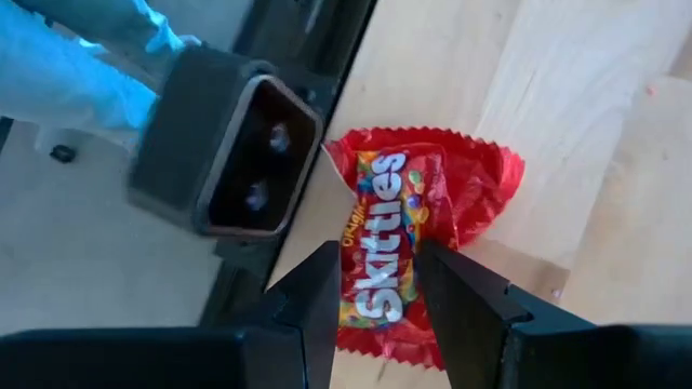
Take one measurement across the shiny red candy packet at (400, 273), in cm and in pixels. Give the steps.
True size ≈ 7.5 cm
Endpoints: (384, 356), (430, 129)
Apparent size = √((430 − 384)² + (356 − 129)²) = 232 px
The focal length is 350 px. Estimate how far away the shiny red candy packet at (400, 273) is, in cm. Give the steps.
Distance from the camera = focal length × true size / apparent size = 350 × 7.5 / 232 = 11.3 cm
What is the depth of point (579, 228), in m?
0.113
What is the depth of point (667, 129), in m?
0.111
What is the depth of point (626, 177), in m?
0.112
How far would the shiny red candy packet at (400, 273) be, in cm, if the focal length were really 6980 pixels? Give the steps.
Distance from the camera = focal length × true size / apparent size = 6980 × 7.5 / 232 = 225.6 cm
